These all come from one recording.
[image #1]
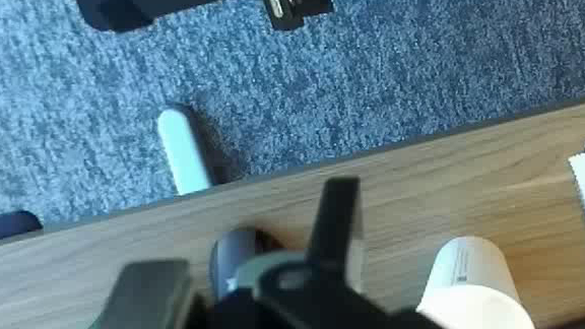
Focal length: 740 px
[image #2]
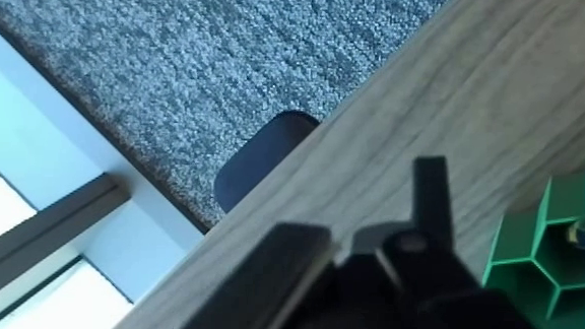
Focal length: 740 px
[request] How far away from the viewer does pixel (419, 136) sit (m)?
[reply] 0.29 metres
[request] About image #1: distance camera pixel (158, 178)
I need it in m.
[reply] 1.46 metres
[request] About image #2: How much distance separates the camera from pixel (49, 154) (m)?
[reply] 1.29 metres
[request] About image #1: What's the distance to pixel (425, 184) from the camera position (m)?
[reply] 0.58 metres
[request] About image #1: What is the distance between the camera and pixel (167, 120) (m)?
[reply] 1.38 metres
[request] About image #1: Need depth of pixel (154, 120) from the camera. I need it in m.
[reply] 1.43 metres
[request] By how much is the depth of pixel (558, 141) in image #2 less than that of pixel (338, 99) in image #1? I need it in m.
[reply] 1.05 metres
